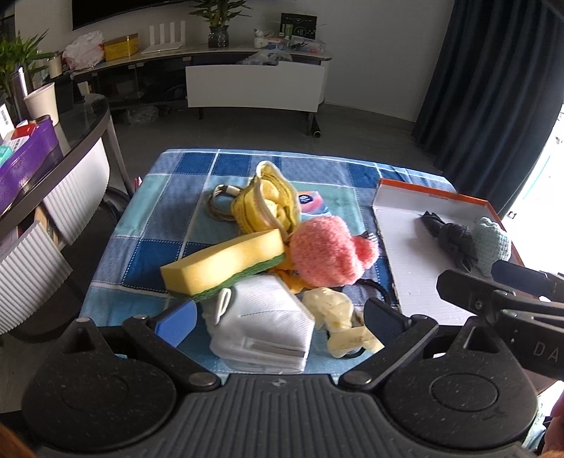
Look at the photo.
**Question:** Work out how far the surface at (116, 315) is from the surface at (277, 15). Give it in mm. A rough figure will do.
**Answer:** Somewhere around 1495 mm.

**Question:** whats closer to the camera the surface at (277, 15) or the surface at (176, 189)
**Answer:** Pretty sure it's the surface at (176, 189).

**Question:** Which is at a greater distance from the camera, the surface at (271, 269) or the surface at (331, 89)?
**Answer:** The surface at (331, 89), by depth.

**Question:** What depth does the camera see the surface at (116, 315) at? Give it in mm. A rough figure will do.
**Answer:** It's 226 mm away.

